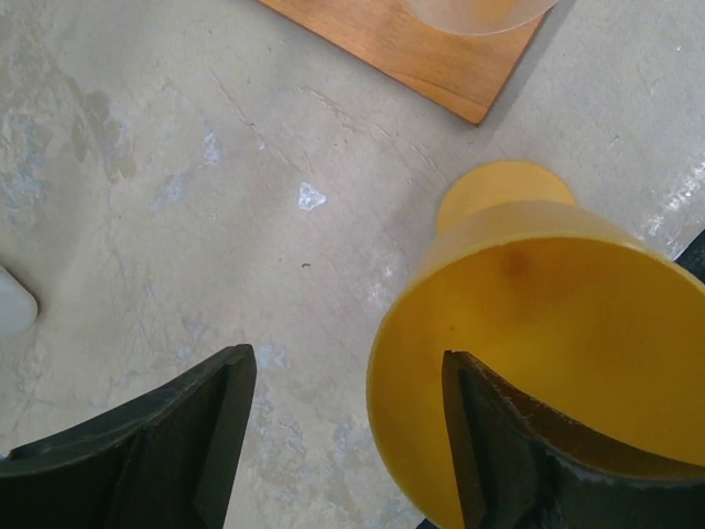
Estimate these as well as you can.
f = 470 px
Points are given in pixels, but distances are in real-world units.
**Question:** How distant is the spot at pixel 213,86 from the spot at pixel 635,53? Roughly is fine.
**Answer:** approx. 9 inches

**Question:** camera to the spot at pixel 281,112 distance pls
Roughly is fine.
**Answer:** approx. 11 inches

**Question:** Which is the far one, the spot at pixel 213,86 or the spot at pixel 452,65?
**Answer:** the spot at pixel 213,86

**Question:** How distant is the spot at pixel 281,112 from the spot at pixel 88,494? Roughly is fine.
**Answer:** approx. 10 inches

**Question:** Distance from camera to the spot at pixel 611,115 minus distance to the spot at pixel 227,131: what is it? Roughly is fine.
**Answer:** approx. -2 inches

